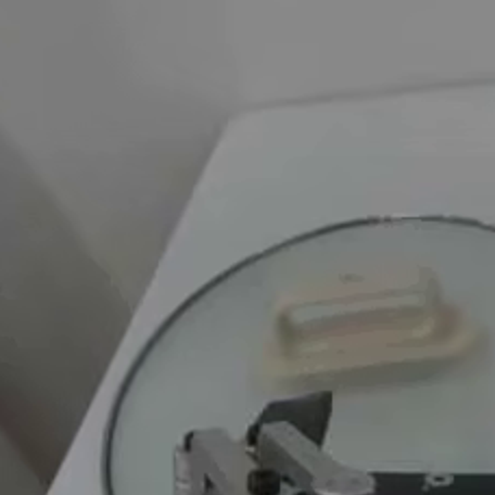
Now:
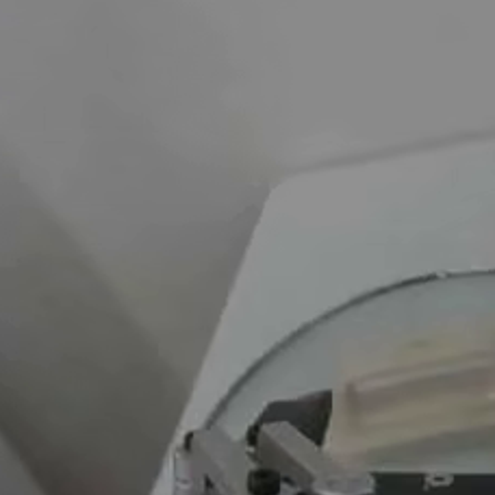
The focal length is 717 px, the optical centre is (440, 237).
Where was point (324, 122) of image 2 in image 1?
[281, 61]
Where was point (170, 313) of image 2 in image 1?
[118, 241]
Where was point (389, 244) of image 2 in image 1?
[337, 185]
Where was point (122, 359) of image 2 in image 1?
[68, 284]
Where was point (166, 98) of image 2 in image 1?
[121, 24]
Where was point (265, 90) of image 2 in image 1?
[224, 23]
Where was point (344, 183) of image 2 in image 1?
[297, 123]
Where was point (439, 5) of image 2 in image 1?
out of view
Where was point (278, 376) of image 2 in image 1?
[219, 304]
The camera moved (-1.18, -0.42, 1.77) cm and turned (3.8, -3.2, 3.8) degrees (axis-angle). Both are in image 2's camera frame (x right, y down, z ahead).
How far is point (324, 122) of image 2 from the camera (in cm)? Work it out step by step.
Same point in image 1: (281, 61)
Lens distortion: small
With the camera's turn undone = (281, 61) rotated by (-3.8, 3.2, -3.8) degrees = (315, 122)
Disparity in x = 315 - 324 = -9 px, too small to triangulate
Estimated depth: about 64.0 cm
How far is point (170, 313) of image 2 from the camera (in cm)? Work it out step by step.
Same point in image 1: (118, 241)
Lens distortion: small
With the camera's turn undone = (118, 241) rotated by (-3.8, 3.2, -3.8) degrees = (166, 308)
Disparity in y = 308 - 313 = -5 px, too small to triangulate
Estimated depth: about 75.3 cm
